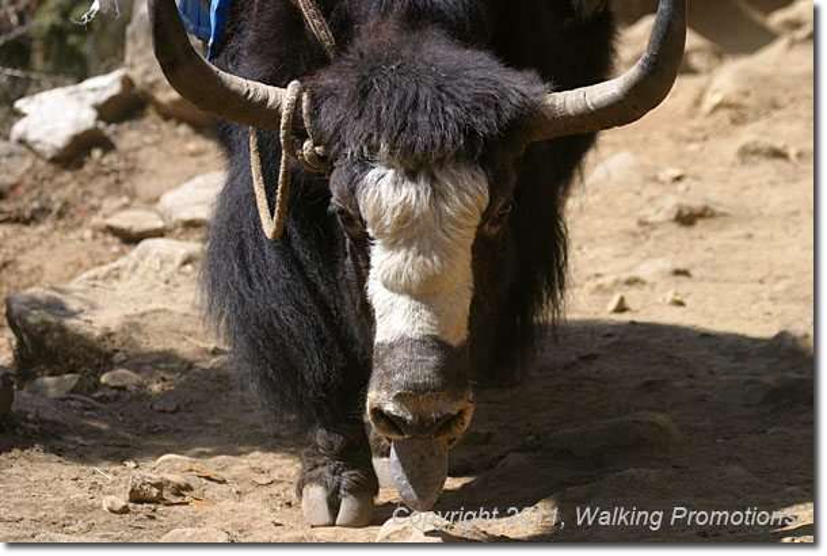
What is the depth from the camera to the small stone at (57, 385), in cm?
964.8
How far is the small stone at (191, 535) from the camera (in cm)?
652.7
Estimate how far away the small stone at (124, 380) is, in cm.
993.0
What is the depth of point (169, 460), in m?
8.266
